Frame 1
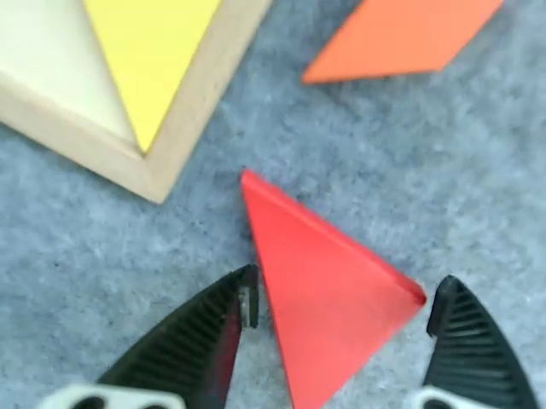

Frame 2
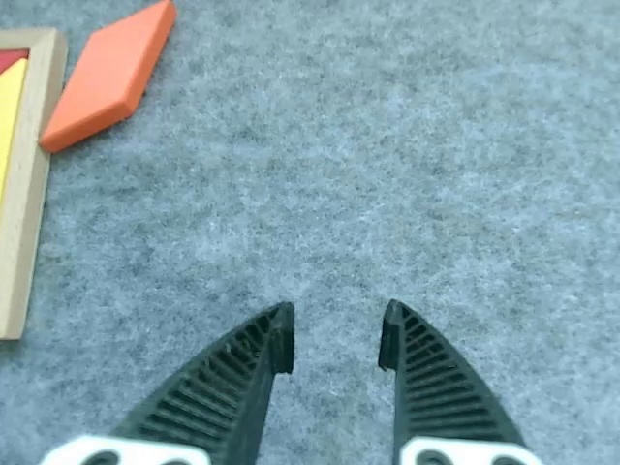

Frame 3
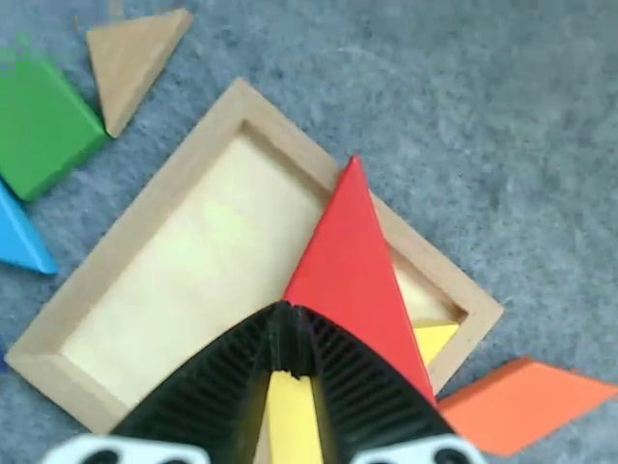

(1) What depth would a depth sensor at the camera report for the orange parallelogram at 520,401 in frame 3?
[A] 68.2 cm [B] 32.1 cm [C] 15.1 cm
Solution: [C] 15.1 cm
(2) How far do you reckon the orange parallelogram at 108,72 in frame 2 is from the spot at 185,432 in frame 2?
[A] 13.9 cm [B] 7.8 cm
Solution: [A] 13.9 cm
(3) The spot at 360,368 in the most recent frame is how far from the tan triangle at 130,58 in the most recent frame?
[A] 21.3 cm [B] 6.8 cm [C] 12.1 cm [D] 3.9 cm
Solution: [C] 12.1 cm
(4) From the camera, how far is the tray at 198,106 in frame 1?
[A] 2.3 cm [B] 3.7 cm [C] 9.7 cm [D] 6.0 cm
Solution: [C] 9.7 cm
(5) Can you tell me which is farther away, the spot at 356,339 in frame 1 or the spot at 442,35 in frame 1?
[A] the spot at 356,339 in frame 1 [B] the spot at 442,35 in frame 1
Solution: [A] the spot at 356,339 in frame 1
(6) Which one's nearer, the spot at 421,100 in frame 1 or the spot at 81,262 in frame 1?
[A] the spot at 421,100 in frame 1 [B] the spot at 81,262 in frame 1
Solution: [A] the spot at 421,100 in frame 1
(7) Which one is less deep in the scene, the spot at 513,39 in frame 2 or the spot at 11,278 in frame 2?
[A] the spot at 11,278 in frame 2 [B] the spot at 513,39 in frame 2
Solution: [A] the spot at 11,278 in frame 2
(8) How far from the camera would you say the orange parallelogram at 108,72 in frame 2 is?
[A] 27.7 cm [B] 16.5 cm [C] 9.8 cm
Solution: [B] 16.5 cm
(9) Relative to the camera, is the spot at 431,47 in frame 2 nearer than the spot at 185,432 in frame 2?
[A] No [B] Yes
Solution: [A] No
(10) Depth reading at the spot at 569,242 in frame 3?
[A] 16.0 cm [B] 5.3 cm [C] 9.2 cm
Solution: [A] 16.0 cm
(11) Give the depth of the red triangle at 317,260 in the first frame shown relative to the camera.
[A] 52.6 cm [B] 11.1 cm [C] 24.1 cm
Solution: [B] 11.1 cm
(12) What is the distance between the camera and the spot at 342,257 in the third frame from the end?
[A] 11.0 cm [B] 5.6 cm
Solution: [A] 11.0 cm
